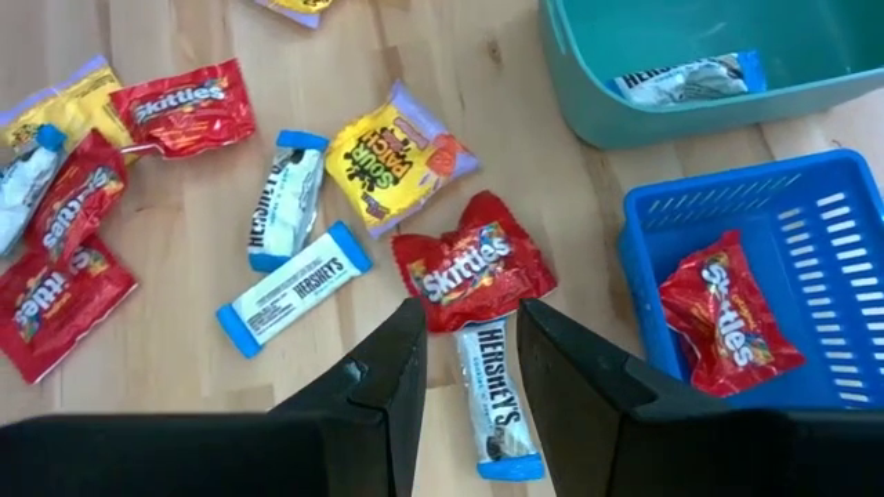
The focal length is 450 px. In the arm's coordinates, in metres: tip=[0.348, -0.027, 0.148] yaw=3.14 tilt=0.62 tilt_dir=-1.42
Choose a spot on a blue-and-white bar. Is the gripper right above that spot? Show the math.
Blue-and-white bar: at (493, 394)
Where the gripper would land: (488, 345)
Gap right in the picture: about 0.002 m
Gap up in the picture: about -0.025 m
Picture right, in the arm's axes = (cos(yaw), sin(yaw)) = (cos(3.14), sin(3.14)) = (-1.000, 0.002)
Picture up, in the arm's axes = (-sin(yaw), cos(yaw)) = (-0.002, -1.000)
Move = gap right * picture right + gap up * picture up = 0.002 * (-1.000, 0.002) + (-0.025) * (-0.002, -1.000) = (-0.002, 0.025) m
Target = tip + move = (0.348, -0.027) + (-0.002, 0.025) = (0.346, -0.002) m
Length of the move = sqrt((-0.002)^2 + 0.025^2) = 0.025 m
Lined up (within 0.02 m)? 0.025 >= 0.02, so no
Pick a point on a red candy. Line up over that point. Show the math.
Red candy: at (471, 269)
Where the gripper would land: (488, 345)
Gap right in the picture: about -0.008 m
Gap up in the picture: about 0.040 m
Picture right, in the arm's axes = (cos(yaw), sin(yaw)) = (cos(3.14), sin(3.14)) = (-1.000, 0.002)
Picture up, in the arm's axes = (-sin(yaw), cos(yaw)) = (-0.002, -1.000)
Move = gap right * picture right + gap up * picture up = -0.008 * (-1.000, 0.002) + 0.040 * (-0.002, -1.000) = (0.008, -0.040) m
Target = tip + move = (0.348, -0.027) + (0.008, -0.040) = (0.356, -0.067) m
Length of the move = sqrt(0.008^2 + (-0.040)^2) = 0.041 m
Lined up before moving (within 0.02 m)? 0.041 >= 0.02, so no
